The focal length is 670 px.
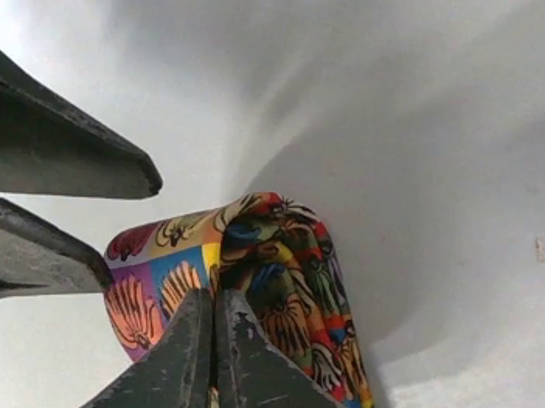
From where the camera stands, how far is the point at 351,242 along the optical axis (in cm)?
16.9

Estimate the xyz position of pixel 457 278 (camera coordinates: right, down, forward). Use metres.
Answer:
(0.040, 0.017, 0.151)

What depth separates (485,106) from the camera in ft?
0.459

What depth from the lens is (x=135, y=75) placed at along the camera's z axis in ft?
0.714

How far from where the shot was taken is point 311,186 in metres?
0.175

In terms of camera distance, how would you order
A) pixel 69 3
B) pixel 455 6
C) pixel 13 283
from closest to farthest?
1. pixel 455 6
2. pixel 13 283
3. pixel 69 3

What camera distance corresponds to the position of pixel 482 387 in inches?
5.96

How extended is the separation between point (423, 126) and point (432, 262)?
0.102 ft

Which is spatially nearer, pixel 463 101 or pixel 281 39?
pixel 463 101

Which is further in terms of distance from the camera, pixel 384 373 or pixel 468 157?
pixel 384 373

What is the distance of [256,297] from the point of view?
153 mm

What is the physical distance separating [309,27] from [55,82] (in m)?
0.127

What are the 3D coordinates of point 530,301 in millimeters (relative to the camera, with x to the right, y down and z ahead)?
(52, 20, 141)

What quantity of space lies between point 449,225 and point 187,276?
0.059 meters

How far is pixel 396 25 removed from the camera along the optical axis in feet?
0.492

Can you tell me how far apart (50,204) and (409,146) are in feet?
0.569

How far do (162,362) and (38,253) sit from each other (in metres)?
0.064

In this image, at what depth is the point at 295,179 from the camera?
0.586 feet

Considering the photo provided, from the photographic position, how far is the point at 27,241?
14.5cm

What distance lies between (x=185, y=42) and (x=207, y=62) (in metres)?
0.011

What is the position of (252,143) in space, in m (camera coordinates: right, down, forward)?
(-0.006, -0.017, 0.187)

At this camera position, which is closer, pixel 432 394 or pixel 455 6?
pixel 455 6

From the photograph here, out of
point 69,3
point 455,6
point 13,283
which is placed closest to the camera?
point 455,6
